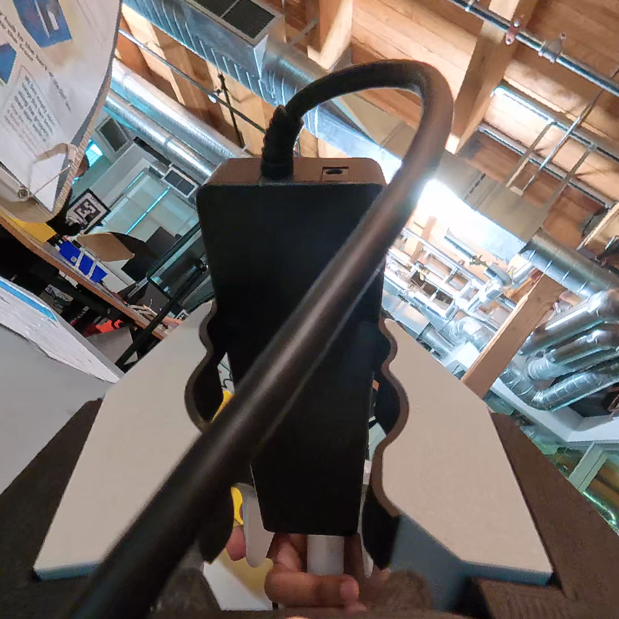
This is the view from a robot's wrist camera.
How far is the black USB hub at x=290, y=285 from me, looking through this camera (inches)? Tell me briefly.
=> Looking through the camera, the black USB hub at x=290, y=285 is about 4.7 inches away.
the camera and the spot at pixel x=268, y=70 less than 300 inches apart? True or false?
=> true
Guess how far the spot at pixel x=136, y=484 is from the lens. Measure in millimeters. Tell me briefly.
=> Seen from the camera, the spot at pixel x=136, y=484 lies at a depth of 71 millimeters.
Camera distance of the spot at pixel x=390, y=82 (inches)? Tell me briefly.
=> The spot at pixel x=390, y=82 has a depth from the camera of 3.9 inches.
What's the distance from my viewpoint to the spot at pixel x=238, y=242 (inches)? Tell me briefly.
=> Along the camera's viewing axis, the spot at pixel x=238, y=242 is 4.5 inches out.
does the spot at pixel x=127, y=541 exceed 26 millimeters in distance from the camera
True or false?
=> true
